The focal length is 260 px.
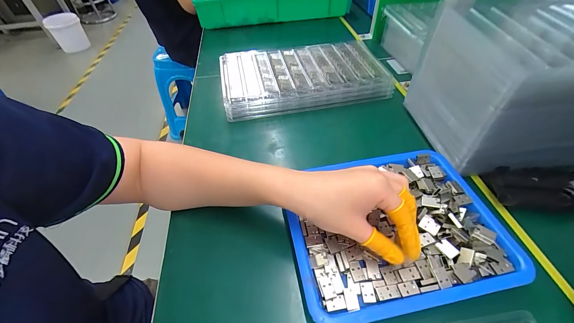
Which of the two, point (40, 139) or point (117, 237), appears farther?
point (117, 237)

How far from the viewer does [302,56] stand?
51.7cm

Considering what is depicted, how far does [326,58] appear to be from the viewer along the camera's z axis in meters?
0.509

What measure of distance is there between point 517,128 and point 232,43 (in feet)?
2.118

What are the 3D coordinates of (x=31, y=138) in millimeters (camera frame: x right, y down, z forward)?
(-204, -19, 209)

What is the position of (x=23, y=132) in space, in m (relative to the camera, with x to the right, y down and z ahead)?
(-0.207, -0.023, 0.205)

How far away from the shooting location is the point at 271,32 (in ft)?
2.579

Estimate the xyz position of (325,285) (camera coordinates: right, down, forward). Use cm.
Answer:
(3.7, 11.9, 25.1)

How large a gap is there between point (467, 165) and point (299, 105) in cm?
25.6

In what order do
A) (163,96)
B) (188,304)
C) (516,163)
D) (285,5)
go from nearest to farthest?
(188,304)
(516,163)
(285,5)
(163,96)

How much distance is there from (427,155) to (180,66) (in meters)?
1.234

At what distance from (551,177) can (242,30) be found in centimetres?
73.1

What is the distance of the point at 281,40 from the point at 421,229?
2.473ft

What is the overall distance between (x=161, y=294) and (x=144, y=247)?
1040 mm

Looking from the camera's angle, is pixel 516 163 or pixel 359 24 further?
pixel 359 24

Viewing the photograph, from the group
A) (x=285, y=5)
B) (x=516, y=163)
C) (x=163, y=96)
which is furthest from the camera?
(x=163, y=96)

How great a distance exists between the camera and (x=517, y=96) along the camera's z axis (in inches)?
9.97

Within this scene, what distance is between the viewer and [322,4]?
74.6 cm

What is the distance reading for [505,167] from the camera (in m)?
0.326

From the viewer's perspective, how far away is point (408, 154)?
341 millimetres

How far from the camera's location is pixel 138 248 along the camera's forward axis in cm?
112.5

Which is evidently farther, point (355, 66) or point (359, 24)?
point (359, 24)

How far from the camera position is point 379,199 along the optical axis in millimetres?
226
